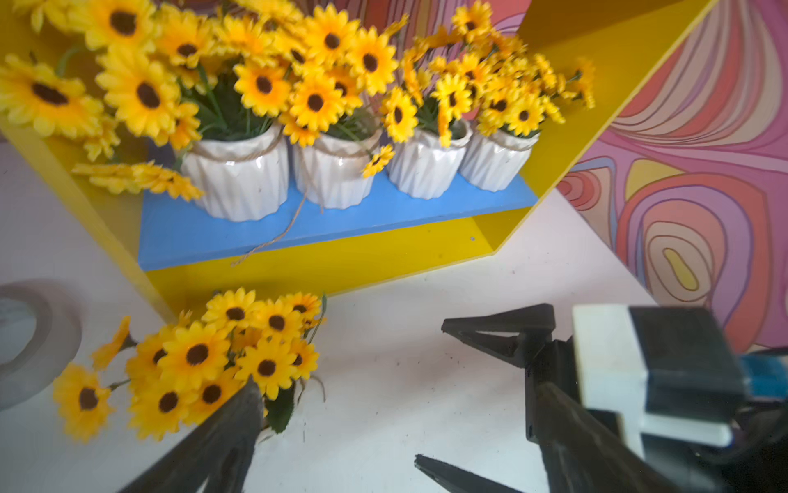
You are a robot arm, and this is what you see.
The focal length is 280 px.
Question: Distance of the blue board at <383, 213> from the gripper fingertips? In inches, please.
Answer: 9.6in

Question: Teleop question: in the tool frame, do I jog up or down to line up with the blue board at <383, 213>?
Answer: down

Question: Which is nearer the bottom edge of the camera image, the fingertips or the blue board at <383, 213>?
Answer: the fingertips

